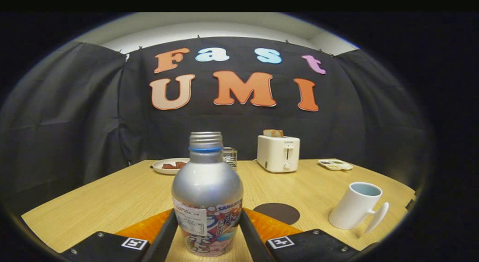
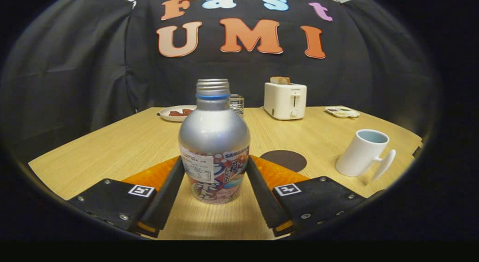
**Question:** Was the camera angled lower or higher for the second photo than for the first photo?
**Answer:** Lower.

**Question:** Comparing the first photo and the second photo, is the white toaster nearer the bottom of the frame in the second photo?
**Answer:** No.

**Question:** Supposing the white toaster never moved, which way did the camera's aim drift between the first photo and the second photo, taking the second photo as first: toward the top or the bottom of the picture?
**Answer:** The top.

